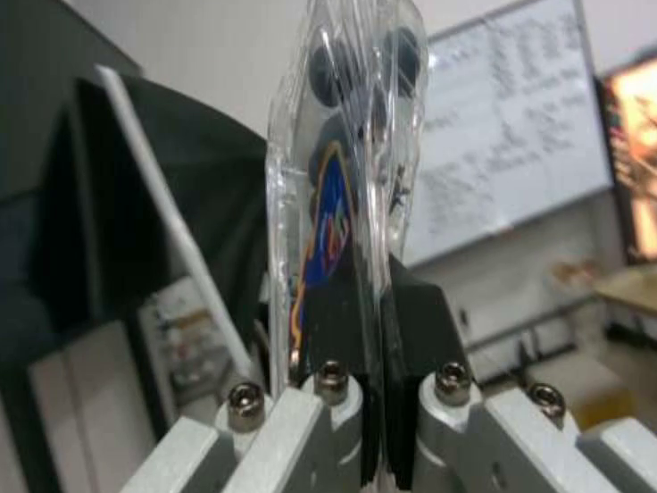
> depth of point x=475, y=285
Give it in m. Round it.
2.74m.
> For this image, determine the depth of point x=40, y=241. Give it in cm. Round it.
78cm.
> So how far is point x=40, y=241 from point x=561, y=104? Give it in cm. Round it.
252cm.
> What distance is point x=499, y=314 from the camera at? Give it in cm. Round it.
277cm.
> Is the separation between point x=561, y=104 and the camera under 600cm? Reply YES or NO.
YES.
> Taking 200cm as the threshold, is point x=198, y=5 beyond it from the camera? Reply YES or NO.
YES.
